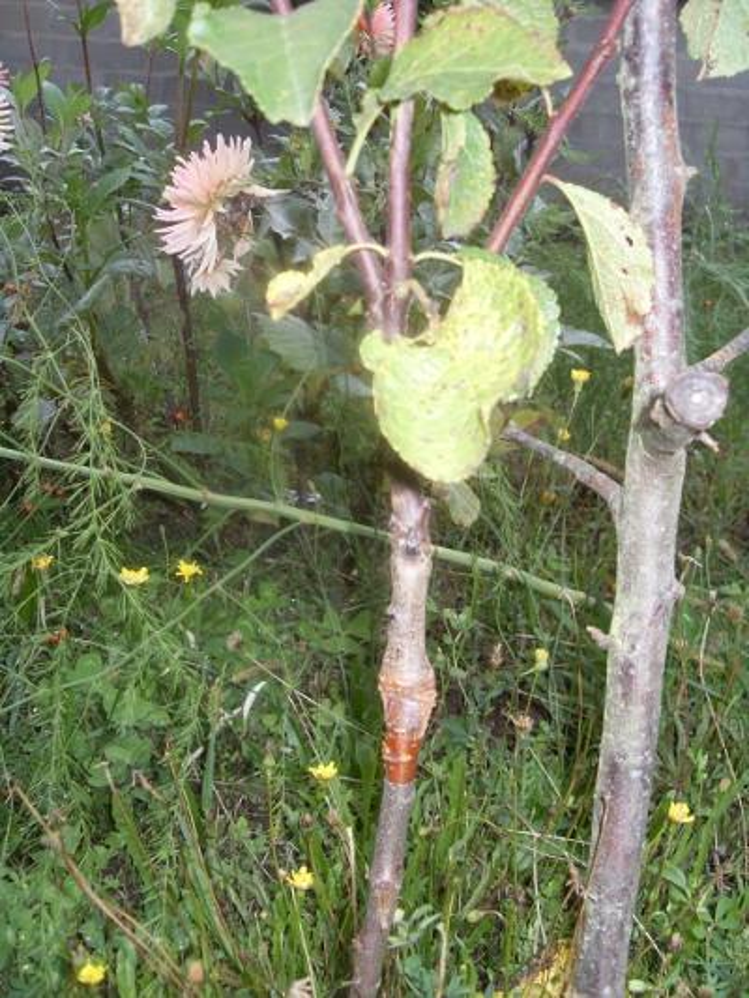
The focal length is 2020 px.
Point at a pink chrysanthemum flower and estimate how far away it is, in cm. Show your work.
Location: (210, 212)
Endpoints: (197, 291), (221, 135)
Size in pixels = √((221 - 197)² + (291 - 135)²) = 158 px
Physical size ≈ 8.4 cm
Depth = focal length · physical size / size in pixels = 2020 · 8.4 / 158 = 107.4 cm
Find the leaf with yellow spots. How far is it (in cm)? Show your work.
Location: (463, 367)
Endpoints: (401, 455), (530, 274)
Size in pixels = √((530 - 401)² + (455 - 274)²) = 222 px
Physical size ≈ 7.6 cm
Depth = focal length · physical size / size in pixels = 2020 · 7.6 / 222 = 69.2 cm
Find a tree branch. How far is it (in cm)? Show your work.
Location: (570, 467)
Endpoints: (508, 425), (620, 500)
Size in pixels = √((620 - 508)² + (500 - 425)²) = 135 px
Physical size ≈ 5.7 cm
Depth = focal length · physical size / size in pixels = 2020 · 5.7 / 135 = 85.3 cm
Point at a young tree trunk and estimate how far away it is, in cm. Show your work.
Location: (639, 517)
Endpoints: (616, 997), (669, 0)
Size in pixels = √((669 - 616)² + (997 - 0)²) = 998 px
Physical size ≈ 41.6 cm
Depth = focal length · physical size / size in pixels = 2020 · 41.6 / 998 = 84.2 cm
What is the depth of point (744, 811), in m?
1.14
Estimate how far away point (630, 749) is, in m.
0.87
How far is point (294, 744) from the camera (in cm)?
117.0
